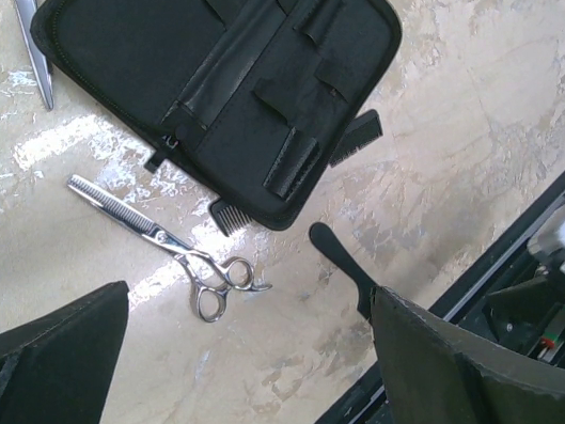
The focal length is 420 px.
Point [241, 355] is at a depth of 328 mm.
Measured from the camera, point [6, 246] is 244 mm away.
Straight-line distance, point [246, 398] to point [241, 355]: 37 mm.
The depth of point [561, 101] is 550 mm.
Weighing point [518, 248] against point [246, 398] for camera distance, the nearer is point [246, 398].
distance from point [518, 248] to point [53, 138] is roughly 515 mm
Looking through the camera, point [53, 138] is about 255 mm away.
The range from the camera to point [343, 40] is 347 mm.
